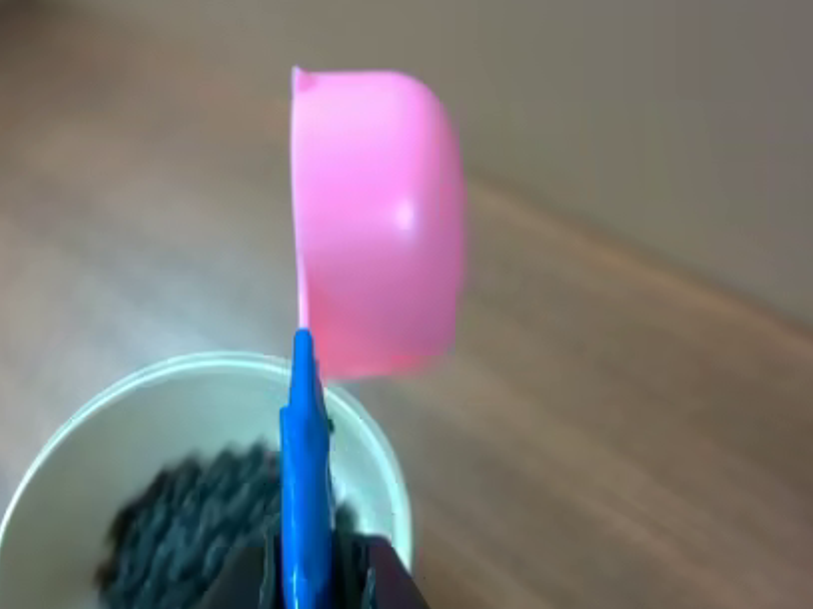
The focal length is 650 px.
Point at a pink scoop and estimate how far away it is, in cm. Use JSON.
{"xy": [378, 180], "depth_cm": 12.7}
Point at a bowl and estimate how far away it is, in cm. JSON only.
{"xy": [196, 404], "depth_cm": 31.4}
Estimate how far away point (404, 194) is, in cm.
12.6
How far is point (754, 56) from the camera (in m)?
0.309
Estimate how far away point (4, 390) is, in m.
0.439
